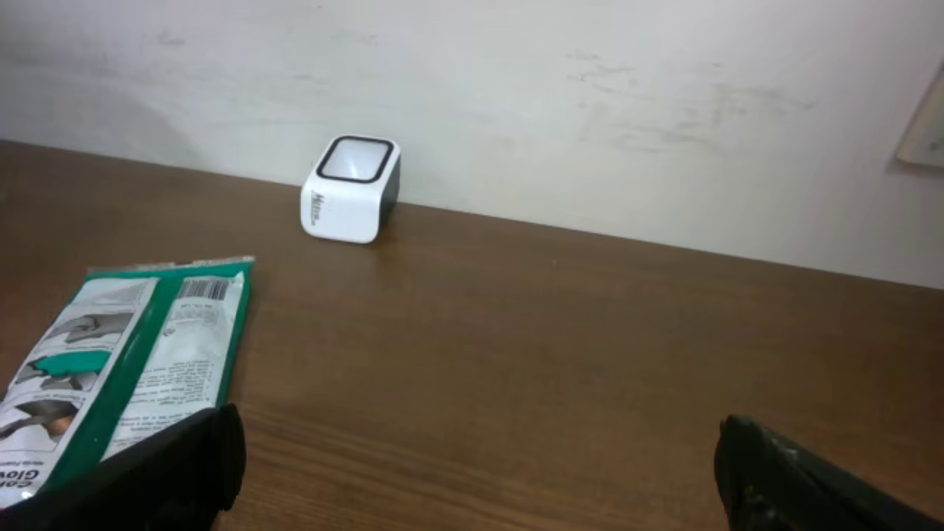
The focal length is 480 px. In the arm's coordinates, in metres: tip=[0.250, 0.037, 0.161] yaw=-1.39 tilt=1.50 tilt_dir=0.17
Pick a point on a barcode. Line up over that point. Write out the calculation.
Barcode: at (198, 288)
Spot straight below the gripper: below the image
Offset right in the image: about -0.217 m
Offset up in the image: about 0.275 m
Image right, in the arm's axes = (cos(yaw), sin(yaw)) = (cos(-1.39), sin(-1.39)) = (0.180, -0.984)
Image up, in the arm's axes = (-sin(yaw), cos(yaw)) = (0.984, 0.180)
Move = offset right * image right + offset up * image up = -0.217 * (0.180, -0.984) + 0.275 * (0.984, 0.180) = (0.232, 0.263) m
Target = tip + move = (0.250, 0.037) + (0.232, 0.263) = (0.482, 0.300) m
Distance to move = sqrt(0.232^2 + 0.263^2) = 0.351 m
Lined up before moving (within 0.02 m)? 0.351 >= 0.02, so no
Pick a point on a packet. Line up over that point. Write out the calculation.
Packet: at (126, 368)
Spot straight below the gripper: below the image
Offset right in the image: about -0.215 m
Offset up in the image: about 0.172 m
Image right, in the arm's axes = (cos(yaw), sin(yaw)) = (cos(-1.39), sin(-1.39)) = (0.180, -0.984)
Image up, in the arm's axes = (-sin(yaw), cos(yaw)) = (0.984, 0.180)
Move = offset right * image right + offset up * image up = -0.215 * (0.180, -0.984) + 0.172 * (0.984, 0.180) = (0.131, 0.243) m
Target = tip + move = (0.250, 0.037) + (0.131, 0.243) = (0.381, 0.280) m
Distance to move = sqrt(0.131^2 + 0.243^2) = 0.276 m
Lined up before moving (within 0.02 m)? 0.276 >= 0.02, so no
